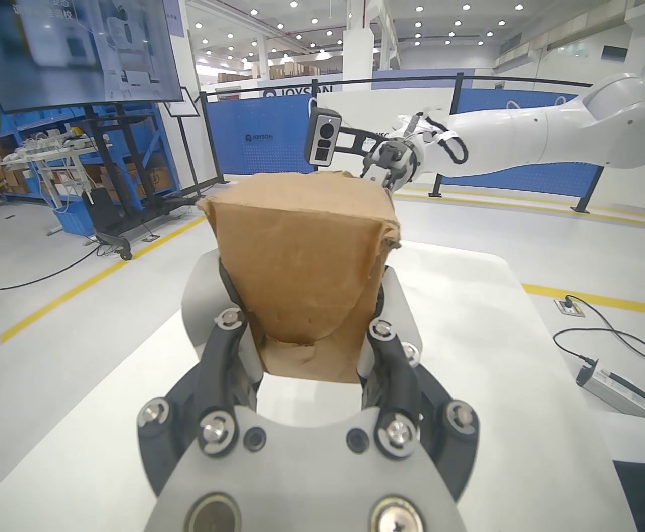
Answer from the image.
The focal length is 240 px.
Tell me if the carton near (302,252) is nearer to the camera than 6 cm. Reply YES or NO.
NO
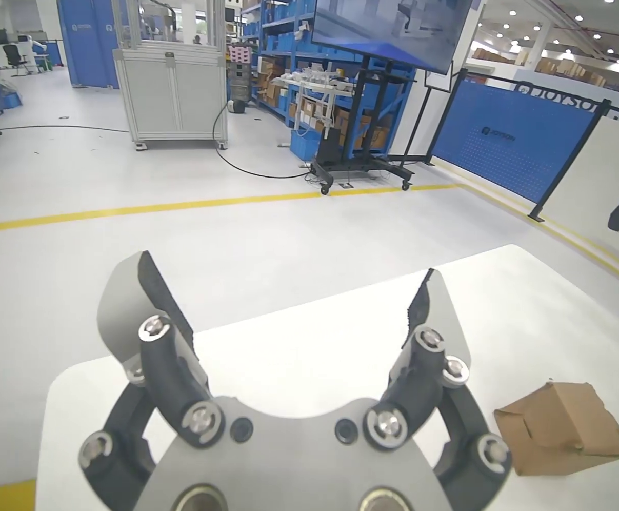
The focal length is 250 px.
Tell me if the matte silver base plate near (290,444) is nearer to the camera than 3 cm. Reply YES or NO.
NO
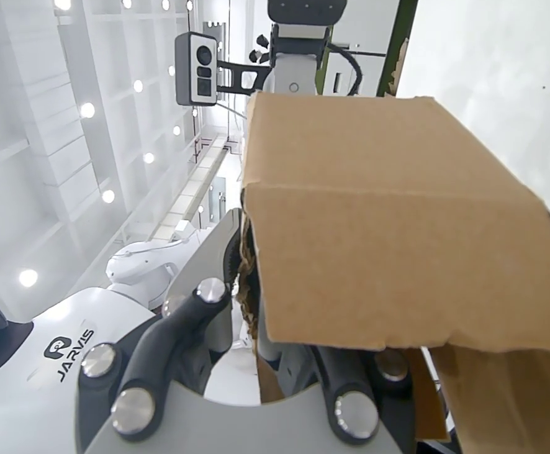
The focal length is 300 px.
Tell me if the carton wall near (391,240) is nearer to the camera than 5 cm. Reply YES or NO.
NO
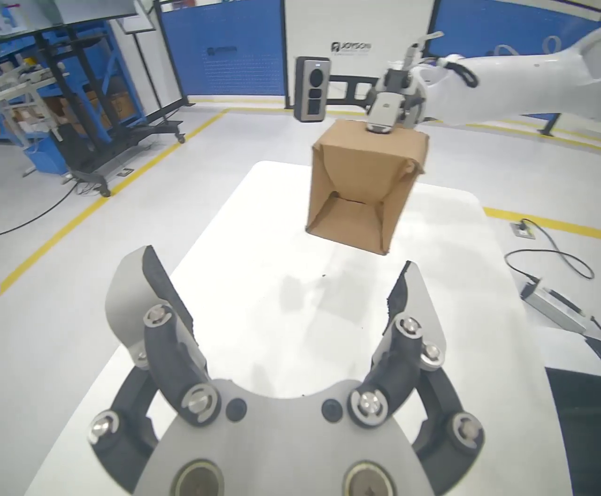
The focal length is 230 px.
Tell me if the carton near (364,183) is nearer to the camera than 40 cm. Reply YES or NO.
YES
